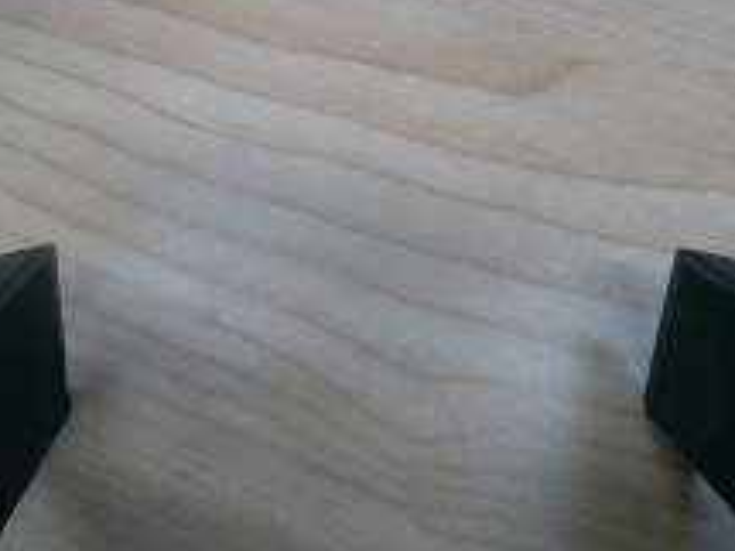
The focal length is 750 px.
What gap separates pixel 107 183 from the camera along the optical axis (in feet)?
0.38

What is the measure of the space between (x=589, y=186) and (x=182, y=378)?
2.80 inches

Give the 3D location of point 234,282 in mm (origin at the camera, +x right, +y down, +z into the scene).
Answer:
(-20, 1, 111)

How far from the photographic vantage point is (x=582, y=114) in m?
0.13

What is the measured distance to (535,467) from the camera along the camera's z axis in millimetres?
104

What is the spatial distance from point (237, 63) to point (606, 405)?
0.08 metres

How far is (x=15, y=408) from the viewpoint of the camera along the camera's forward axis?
0.07 meters

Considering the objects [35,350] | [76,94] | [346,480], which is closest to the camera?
[35,350]

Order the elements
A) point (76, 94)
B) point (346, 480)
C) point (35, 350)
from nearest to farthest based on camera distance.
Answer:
1. point (35, 350)
2. point (346, 480)
3. point (76, 94)

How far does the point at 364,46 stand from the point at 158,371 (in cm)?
6.9

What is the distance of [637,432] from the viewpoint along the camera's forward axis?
107 millimetres

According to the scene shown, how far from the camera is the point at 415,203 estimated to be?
4.72 inches

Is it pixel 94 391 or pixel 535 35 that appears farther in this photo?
pixel 535 35

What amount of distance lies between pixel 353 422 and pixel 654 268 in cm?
5.2

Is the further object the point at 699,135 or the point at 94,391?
the point at 699,135

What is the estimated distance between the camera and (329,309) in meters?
0.11

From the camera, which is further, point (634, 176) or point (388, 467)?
point (634, 176)

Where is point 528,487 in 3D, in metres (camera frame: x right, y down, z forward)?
(0.021, 0.028, 0.102)

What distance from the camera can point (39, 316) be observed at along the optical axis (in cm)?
8.0

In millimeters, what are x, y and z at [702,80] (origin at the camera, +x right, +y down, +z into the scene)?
(58, -34, 136)

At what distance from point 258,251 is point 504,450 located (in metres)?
0.05

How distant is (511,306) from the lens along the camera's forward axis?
11.4 cm

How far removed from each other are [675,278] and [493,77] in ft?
0.19
